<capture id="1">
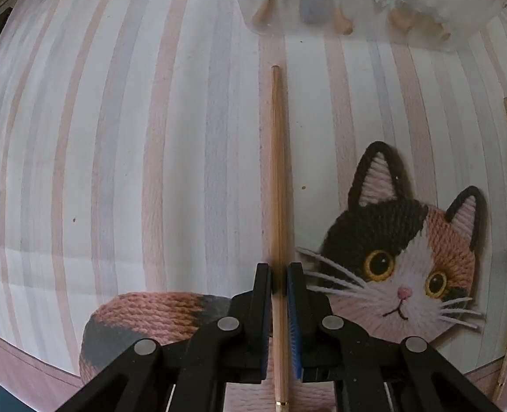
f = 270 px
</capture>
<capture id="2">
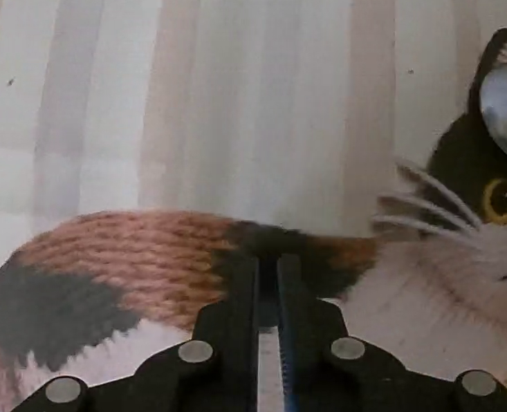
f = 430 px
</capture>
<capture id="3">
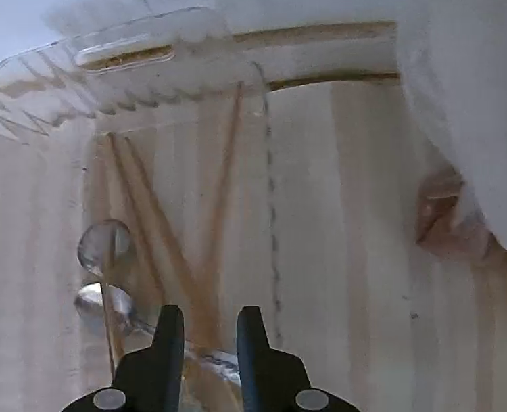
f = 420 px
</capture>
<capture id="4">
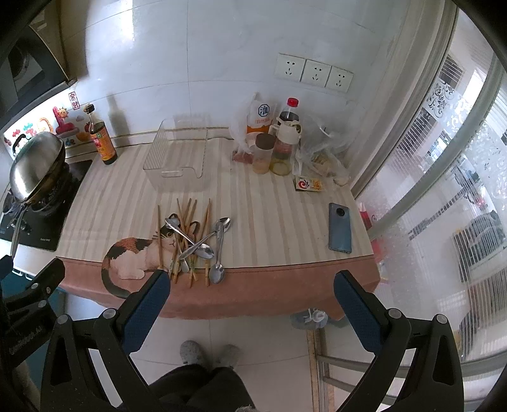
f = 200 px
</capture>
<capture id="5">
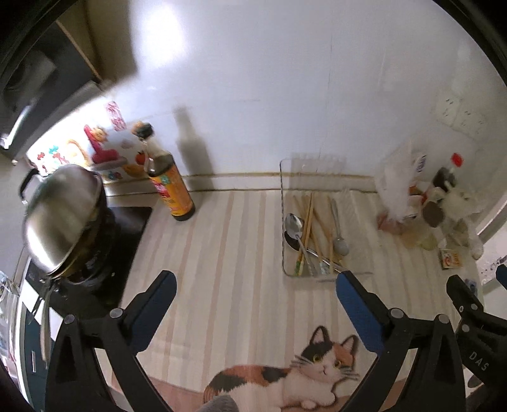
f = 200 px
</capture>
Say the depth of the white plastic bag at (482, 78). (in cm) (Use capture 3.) Approximately 14.0 centimetres.
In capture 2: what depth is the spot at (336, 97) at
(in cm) 12.4 centimetres or so.
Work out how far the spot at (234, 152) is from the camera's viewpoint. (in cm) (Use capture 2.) Looks like 12.5 centimetres.
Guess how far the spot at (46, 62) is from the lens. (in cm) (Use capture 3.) About 25.1 centimetres from the camera.
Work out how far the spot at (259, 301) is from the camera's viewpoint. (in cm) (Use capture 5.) The depth is 32.2 centimetres.
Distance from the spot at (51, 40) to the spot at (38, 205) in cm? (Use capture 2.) Roughly 5.5 centimetres.
